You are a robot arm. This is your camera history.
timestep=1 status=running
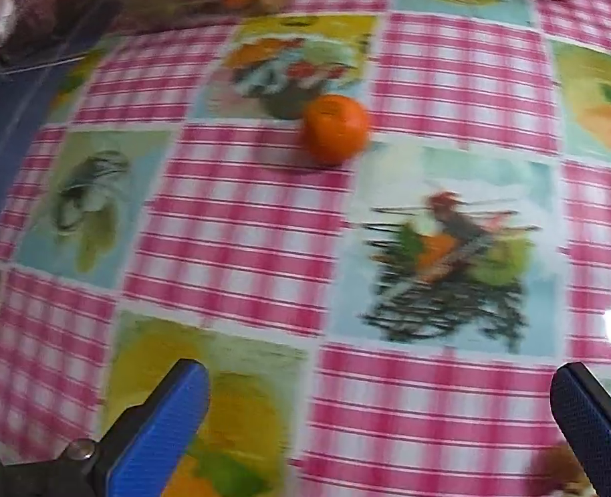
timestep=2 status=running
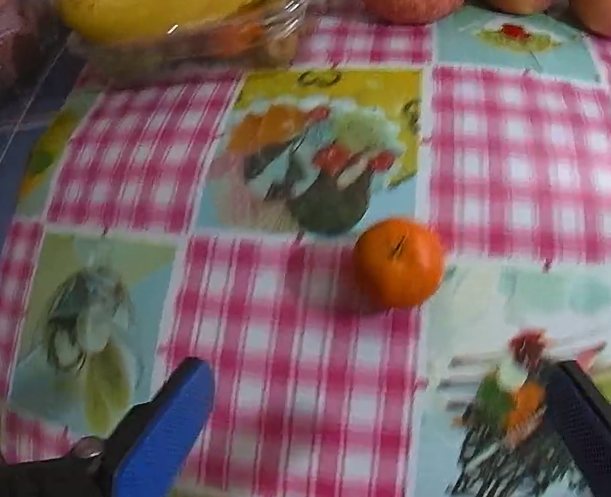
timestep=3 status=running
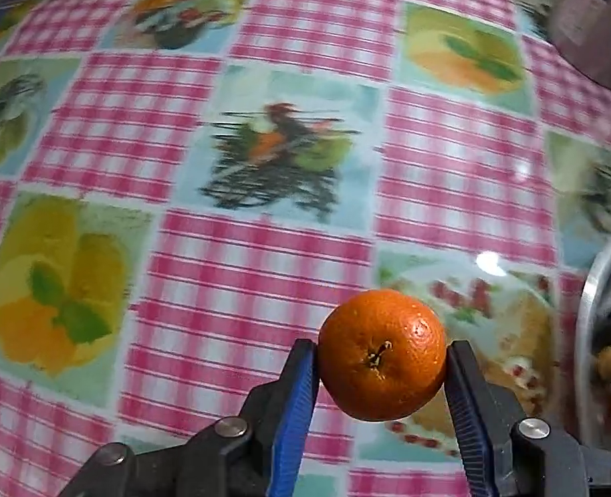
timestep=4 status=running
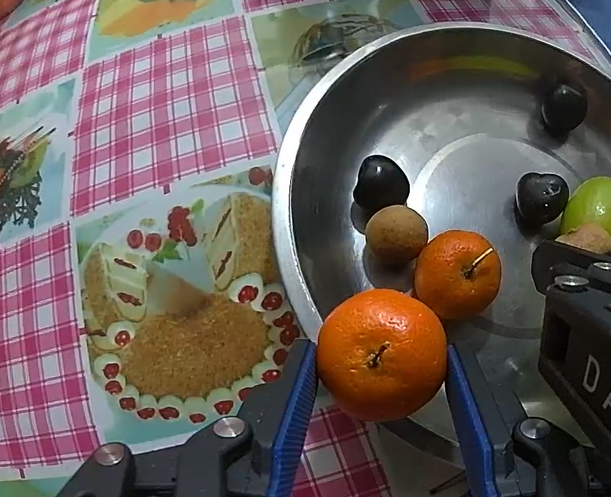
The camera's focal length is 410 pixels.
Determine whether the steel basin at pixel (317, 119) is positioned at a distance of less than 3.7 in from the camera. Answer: Nope
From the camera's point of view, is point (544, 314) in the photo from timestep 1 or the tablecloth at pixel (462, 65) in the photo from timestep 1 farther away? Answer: The tablecloth at pixel (462, 65) in the photo from timestep 1
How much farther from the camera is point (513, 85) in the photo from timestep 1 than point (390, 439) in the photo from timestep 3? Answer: 1.6 in
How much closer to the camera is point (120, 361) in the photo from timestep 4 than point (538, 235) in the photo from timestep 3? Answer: 2.4 in
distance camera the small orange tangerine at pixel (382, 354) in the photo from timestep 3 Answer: 4.0 in
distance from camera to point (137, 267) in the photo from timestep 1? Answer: 9.1 in
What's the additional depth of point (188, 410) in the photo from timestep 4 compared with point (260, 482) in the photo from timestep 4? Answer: 3.9 in
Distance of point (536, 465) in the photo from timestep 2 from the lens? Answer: 5.6 in
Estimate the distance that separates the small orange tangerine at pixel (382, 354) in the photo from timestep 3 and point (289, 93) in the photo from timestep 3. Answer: 8.6 in
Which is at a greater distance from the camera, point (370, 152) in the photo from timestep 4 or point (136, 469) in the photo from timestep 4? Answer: Point (370, 152) in the photo from timestep 4
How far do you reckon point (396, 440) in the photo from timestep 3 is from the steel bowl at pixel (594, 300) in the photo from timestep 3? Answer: 5.3 in
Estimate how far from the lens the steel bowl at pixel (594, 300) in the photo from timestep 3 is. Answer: 7.3 in
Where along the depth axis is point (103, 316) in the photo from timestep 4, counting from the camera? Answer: 7.2 in
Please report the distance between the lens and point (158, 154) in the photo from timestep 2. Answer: 9.4 in
